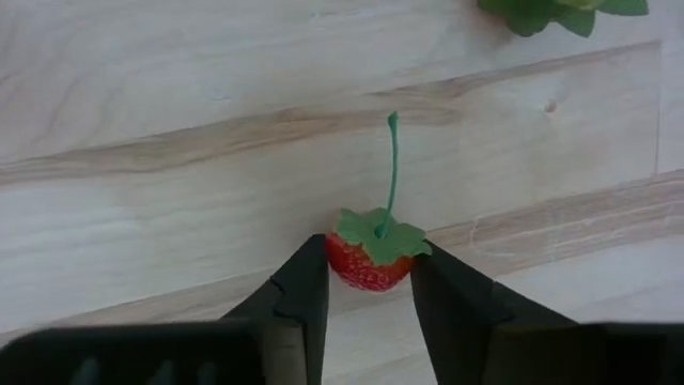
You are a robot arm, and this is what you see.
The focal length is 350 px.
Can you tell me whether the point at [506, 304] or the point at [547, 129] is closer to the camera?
The point at [506, 304].
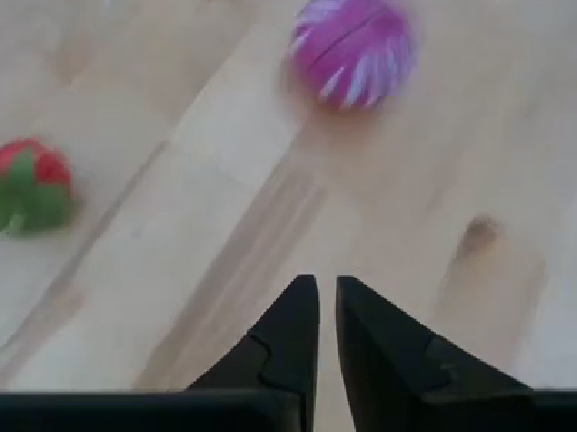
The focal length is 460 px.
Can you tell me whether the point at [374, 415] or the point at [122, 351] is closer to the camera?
The point at [374, 415].
